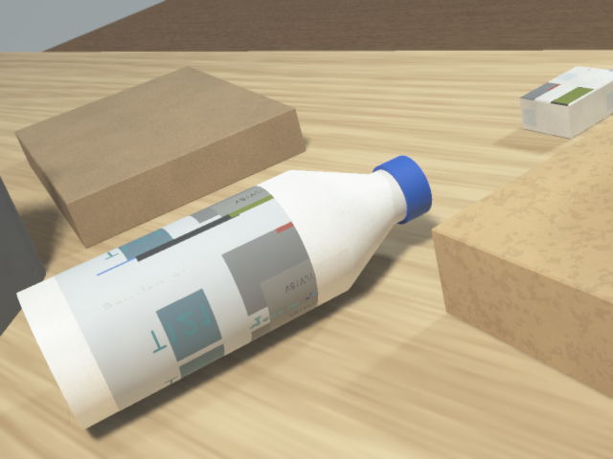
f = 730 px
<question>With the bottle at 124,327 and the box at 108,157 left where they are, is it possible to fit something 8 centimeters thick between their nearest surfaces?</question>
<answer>yes</answer>
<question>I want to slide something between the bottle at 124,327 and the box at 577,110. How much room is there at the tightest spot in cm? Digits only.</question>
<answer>12</answer>
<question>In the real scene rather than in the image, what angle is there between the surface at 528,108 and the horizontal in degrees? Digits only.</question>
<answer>90</answer>
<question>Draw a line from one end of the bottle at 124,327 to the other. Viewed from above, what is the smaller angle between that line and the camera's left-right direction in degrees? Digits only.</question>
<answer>29</answer>
